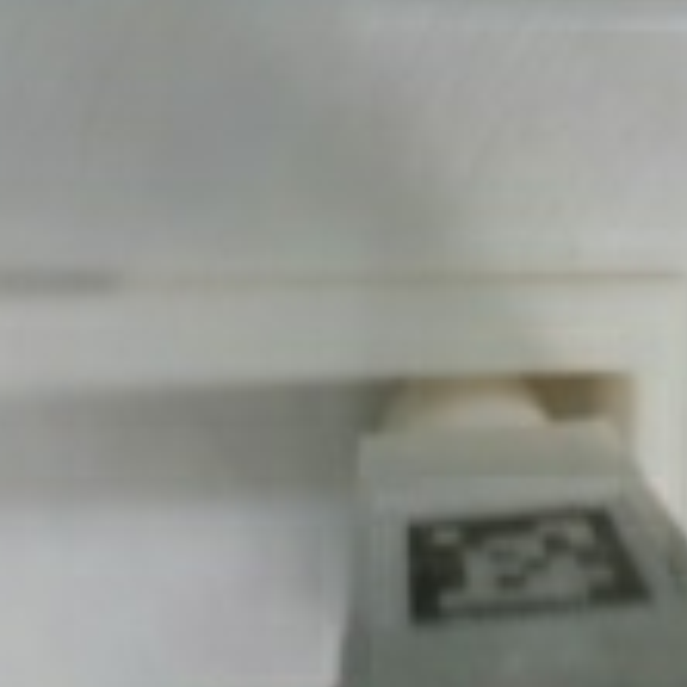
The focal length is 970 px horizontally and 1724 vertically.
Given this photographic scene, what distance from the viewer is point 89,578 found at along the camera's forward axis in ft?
0.475

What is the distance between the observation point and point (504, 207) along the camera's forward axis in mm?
127

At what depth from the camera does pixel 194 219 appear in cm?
13.1

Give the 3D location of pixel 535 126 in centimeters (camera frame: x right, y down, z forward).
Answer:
(2.5, -1.6, 12.5)

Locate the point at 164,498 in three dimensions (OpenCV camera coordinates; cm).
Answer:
(-2.5, 1.2, 14.3)

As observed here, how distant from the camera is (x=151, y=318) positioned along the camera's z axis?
0.134 m

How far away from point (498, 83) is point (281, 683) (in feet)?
0.193

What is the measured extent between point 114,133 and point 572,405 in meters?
0.063

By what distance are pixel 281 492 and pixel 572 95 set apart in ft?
0.172

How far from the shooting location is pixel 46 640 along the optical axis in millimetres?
146

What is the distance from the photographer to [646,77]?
0.122 m

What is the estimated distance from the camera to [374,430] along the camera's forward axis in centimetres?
14.3

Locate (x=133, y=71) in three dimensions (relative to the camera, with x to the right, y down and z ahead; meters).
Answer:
(-0.026, -0.019, 0.128)

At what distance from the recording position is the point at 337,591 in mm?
145

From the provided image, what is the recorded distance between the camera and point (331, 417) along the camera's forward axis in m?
0.141
